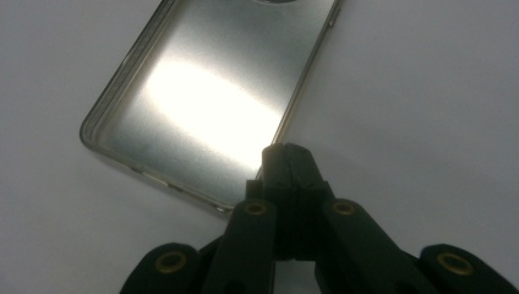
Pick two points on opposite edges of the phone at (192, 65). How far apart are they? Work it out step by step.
Actual span ≈ 8.6 cm
Edges: (137, 40), (291, 111)
Apparent span = √((291 − 137)² + (111 − 40)²) = 170 px
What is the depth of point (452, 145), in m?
0.11
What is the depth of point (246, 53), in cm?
13.1
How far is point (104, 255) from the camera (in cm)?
10.8
